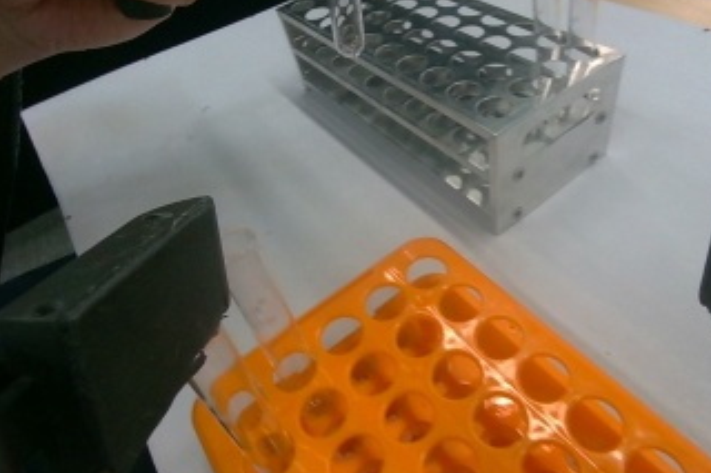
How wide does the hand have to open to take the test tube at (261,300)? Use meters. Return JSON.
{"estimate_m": 0.013}

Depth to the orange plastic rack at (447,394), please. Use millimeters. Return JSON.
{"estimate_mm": 176}

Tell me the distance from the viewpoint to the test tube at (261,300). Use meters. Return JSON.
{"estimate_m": 0.154}

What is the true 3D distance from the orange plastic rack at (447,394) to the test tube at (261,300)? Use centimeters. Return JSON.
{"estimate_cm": 7.5}

